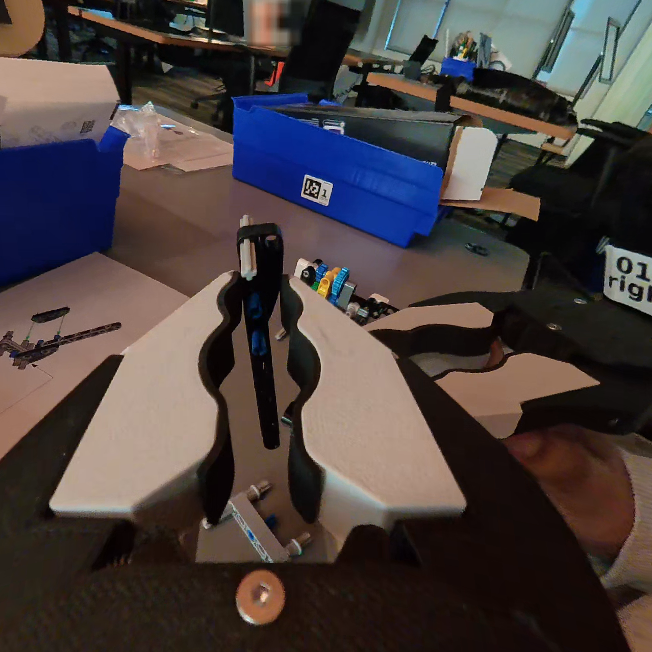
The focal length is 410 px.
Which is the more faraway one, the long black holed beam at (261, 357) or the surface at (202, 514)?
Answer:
long black holed beam at (261, 357)
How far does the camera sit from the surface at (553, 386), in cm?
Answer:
17.3
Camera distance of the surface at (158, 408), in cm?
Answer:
7.7
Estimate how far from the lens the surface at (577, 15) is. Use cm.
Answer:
537.9
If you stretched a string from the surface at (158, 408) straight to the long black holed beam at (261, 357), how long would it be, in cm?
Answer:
7.5
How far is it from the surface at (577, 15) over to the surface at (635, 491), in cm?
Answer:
701.7
